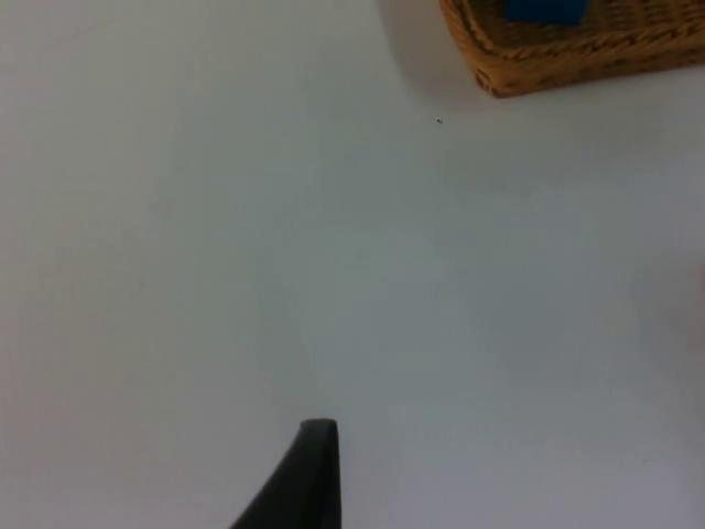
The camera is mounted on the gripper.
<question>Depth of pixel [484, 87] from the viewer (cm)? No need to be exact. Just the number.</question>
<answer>44</answer>
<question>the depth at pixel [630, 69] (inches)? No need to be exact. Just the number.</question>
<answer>17</answer>
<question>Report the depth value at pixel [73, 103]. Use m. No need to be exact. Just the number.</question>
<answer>0.44</answer>
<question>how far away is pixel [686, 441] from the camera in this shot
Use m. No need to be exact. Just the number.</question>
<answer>0.37</answer>
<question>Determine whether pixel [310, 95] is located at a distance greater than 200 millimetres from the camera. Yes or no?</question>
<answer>yes</answer>
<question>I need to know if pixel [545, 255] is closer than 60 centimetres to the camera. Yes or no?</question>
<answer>yes</answer>
